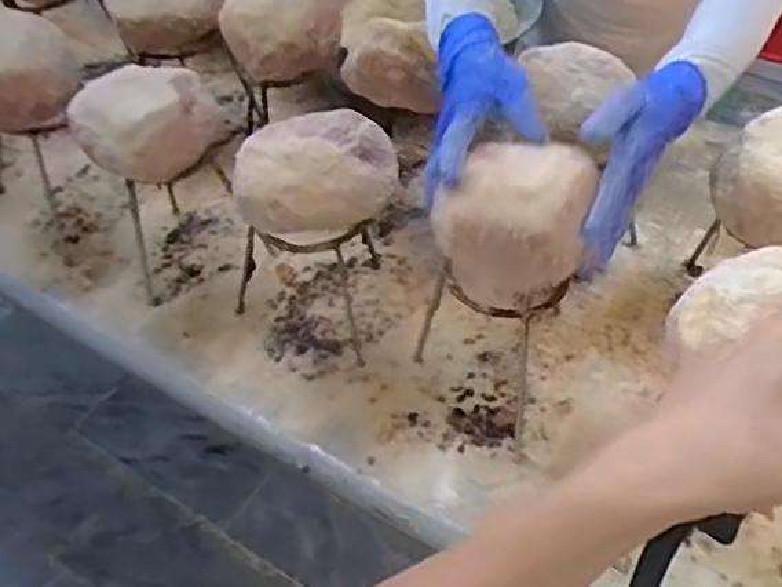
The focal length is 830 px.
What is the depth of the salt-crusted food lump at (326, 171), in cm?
69.9
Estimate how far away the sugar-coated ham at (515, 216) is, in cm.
63.6
